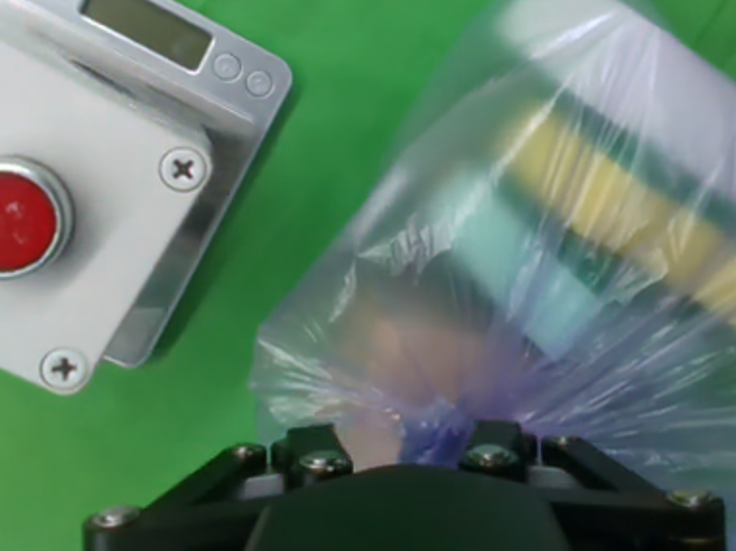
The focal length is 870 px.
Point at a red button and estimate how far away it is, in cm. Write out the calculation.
Location: (0, 213)
Edge pixels: (0, 173), (0, 273)
Span in the image = 273 − 173 = 100 px
Real span ≈ 2.4 cm
Depth = focal length × real span / span in the image = 870 × 2.4 / 100 = 20.9 cm
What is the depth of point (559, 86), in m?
0.246
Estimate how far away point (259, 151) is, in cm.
32.8
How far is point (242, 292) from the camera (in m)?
0.336
